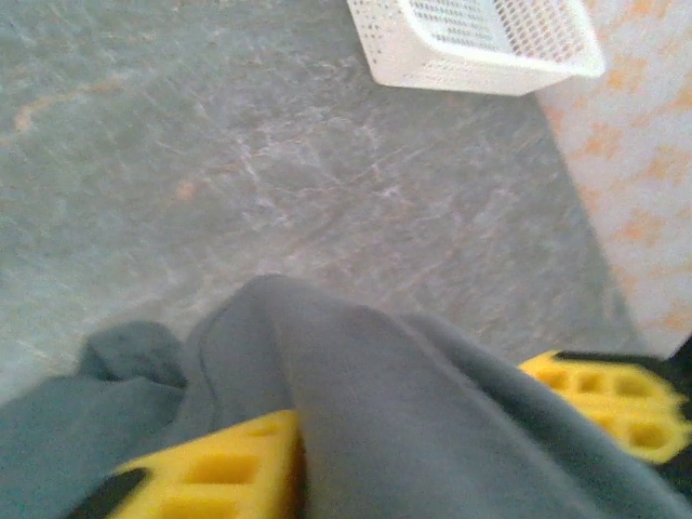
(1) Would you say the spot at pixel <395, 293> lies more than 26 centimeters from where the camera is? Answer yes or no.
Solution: Yes.
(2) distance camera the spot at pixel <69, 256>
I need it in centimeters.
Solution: 28.1 centimeters.
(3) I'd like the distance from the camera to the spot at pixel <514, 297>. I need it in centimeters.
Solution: 48.9 centimeters.
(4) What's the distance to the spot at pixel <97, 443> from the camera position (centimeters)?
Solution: 23.3 centimeters.
